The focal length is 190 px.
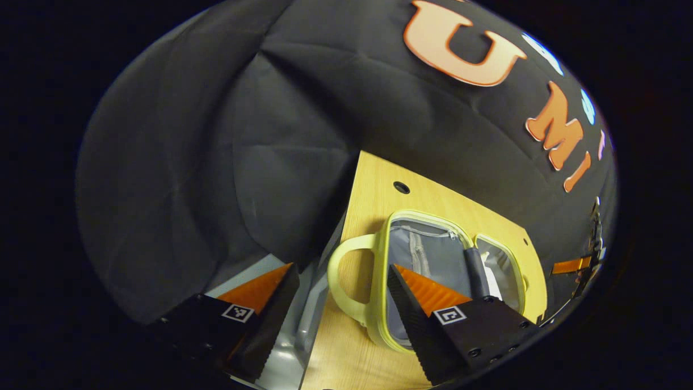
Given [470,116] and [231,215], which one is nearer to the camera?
[470,116]

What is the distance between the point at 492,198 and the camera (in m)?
0.621

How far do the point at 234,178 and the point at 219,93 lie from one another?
0.332 meters

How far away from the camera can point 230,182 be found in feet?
1.781

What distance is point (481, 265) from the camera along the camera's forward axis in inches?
10.81

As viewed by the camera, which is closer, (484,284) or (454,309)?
(454,309)

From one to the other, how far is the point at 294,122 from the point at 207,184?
359 millimetres

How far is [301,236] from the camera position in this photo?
33.69 inches

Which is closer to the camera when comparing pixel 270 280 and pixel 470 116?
pixel 270 280

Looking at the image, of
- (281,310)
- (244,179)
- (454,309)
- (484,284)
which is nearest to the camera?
(454,309)

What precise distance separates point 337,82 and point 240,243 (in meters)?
0.862

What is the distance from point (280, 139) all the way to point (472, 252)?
0.638 m

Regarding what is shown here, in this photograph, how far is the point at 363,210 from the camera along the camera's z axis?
40.5 cm

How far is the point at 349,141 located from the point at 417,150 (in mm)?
241

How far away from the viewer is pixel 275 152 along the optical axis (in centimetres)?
55.7

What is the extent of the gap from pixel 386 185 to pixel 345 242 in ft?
1.022

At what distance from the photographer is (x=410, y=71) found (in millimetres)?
361

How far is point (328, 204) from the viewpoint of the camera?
0.786 m

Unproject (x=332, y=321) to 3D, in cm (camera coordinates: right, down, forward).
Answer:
(-1.8, 18.7, 18.3)

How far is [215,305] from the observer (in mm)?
60

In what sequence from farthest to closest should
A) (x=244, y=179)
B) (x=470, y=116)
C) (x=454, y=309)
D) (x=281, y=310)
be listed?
(x=244, y=179), (x=470, y=116), (x=281, y=310), (x=454, y=309)

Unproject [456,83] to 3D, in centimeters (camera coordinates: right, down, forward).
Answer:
(30.5, -35.0, 33.9)

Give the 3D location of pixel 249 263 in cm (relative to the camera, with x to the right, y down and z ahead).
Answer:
(-57.9, 46.6, 90.3)
